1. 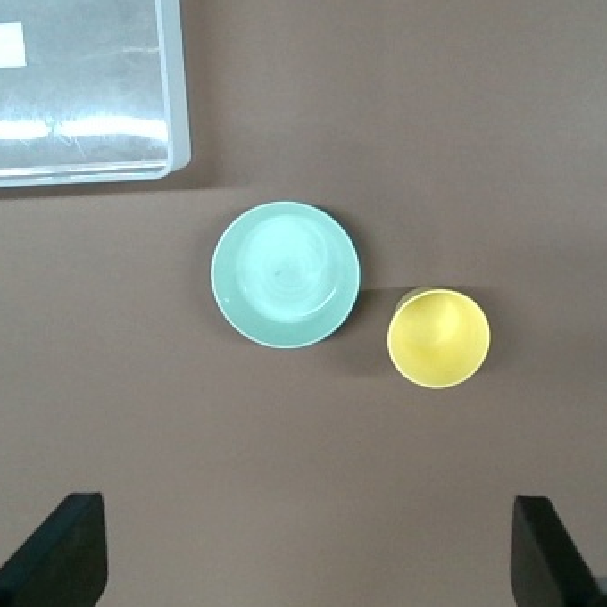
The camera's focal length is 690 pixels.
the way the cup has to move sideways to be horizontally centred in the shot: left.
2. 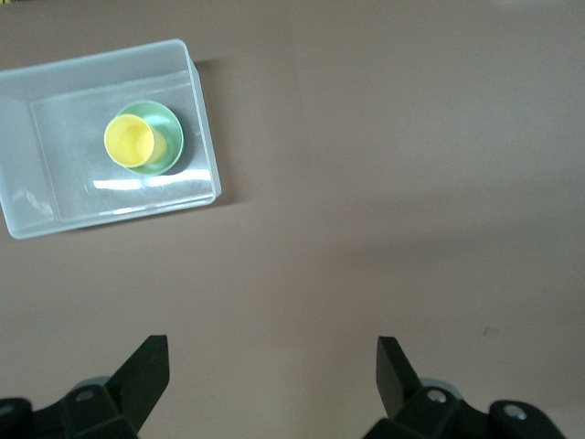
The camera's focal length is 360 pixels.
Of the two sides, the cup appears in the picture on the left.
